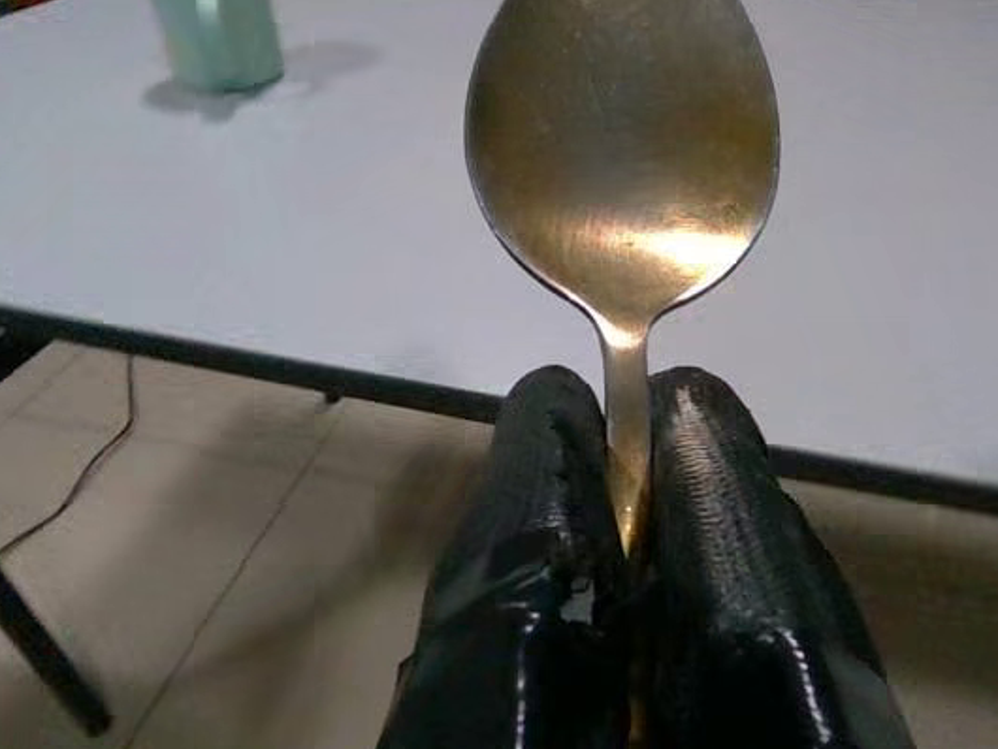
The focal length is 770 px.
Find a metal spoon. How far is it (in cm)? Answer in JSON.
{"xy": [622, 128], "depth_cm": 11.4}
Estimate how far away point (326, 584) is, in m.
0.95
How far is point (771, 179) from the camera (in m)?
0.11
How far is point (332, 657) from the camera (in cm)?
87.5
